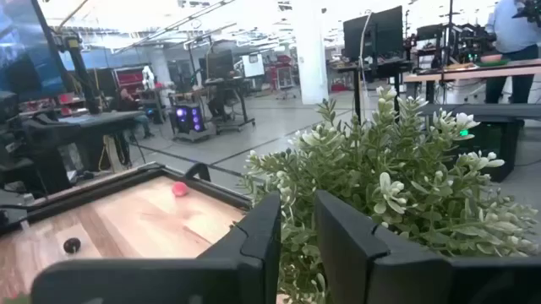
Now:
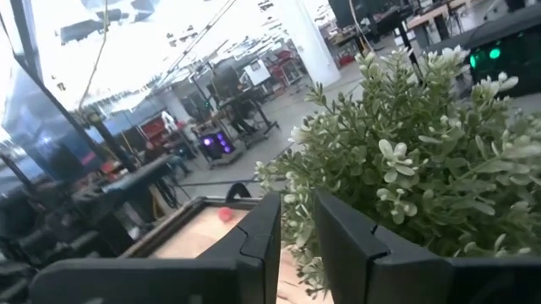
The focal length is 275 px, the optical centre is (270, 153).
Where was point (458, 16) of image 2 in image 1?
[446, 88]
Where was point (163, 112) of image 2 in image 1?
[146, 67]
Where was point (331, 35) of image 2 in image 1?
[334, 59]
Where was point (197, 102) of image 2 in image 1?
[183, 70]
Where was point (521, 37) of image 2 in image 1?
[488, 127]
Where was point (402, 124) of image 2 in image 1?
[403, 165]
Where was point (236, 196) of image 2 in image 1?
[196, 175]
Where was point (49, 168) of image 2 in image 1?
[1, 76]
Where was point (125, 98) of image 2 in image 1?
[111, 36]
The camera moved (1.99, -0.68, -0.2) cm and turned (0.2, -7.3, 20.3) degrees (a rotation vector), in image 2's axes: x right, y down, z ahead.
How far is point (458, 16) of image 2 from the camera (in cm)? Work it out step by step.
Same point in image 1: (446, 88)
Lens distortion: small
Corrected for the turn = (446, 88) rotated by (-0.2, 7.3, -20.3) degrees = (461, 15)
Disparity in x = 461 - 458 = 3 px, too small to triangulate
Depth ≈ 247.3 cm
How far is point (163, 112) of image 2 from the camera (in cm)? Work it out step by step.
Same point in image 1: (146, 67)
Lens distortion: small
Corrected for the turn = (146, 67) rotated by (-0.2, 7.3, -20.3) degrees = (165, 112)
Disparity in x = 165 - 163 = 2 px, too small to triangulate
Depth ≈ 476.8 cm
